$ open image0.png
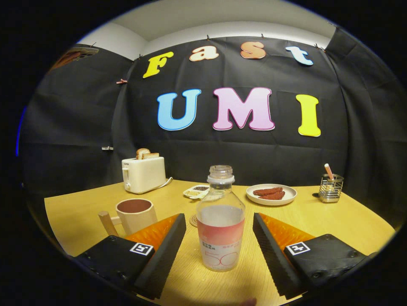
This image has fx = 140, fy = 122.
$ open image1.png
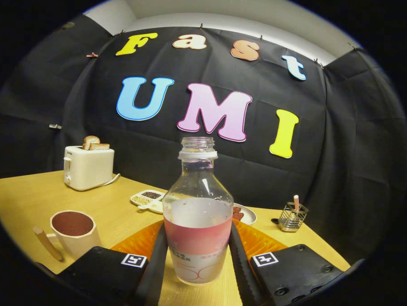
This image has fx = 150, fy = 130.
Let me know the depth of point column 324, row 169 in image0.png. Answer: Depth: 55.3 cm.
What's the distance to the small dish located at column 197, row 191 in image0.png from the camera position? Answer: Close to 52.3 cm.
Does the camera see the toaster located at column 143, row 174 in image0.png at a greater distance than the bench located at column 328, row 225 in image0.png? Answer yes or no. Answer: Yes.
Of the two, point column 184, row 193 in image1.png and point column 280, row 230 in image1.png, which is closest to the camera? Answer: Point column 184, row 193 in image1.png is closer.
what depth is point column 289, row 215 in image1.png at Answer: Roughly 38.1 cm from the viewpoint.
